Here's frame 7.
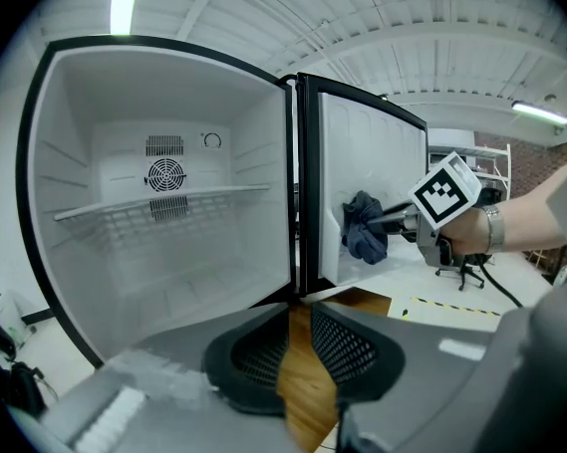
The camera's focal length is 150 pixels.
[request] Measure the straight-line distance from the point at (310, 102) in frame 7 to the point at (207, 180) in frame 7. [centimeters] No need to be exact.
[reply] 31 cm
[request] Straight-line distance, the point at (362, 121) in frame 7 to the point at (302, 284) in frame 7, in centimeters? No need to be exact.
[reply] 39 cm
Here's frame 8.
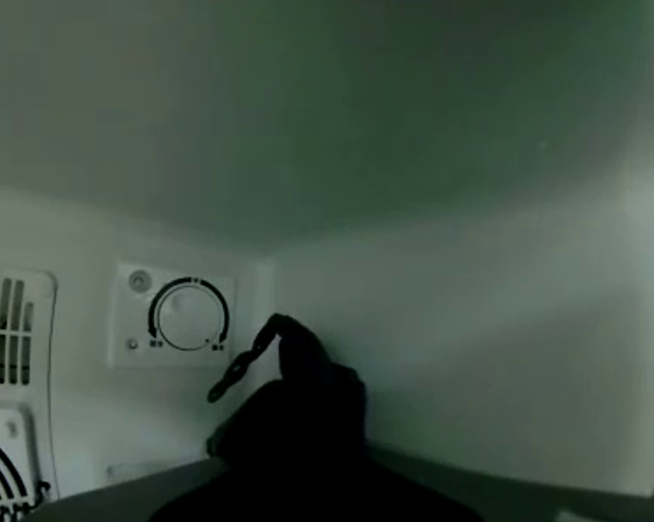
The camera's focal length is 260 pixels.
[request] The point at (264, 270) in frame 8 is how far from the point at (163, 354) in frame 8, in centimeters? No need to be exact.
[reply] 8 cm
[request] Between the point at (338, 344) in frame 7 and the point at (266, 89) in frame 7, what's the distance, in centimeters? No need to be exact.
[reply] 37 cm
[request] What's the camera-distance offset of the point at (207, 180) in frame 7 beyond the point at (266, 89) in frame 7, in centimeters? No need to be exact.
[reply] 14 cm
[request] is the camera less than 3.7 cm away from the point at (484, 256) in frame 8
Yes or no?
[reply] no
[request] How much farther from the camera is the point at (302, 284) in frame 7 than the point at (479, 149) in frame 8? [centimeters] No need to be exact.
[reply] 25 cm
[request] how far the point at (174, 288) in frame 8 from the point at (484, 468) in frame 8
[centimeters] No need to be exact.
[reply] 16 cm
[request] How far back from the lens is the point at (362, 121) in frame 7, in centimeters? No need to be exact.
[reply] 26 cm
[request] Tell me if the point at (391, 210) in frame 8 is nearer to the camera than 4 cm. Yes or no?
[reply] no
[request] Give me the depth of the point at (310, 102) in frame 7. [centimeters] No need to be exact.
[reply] 22 cm
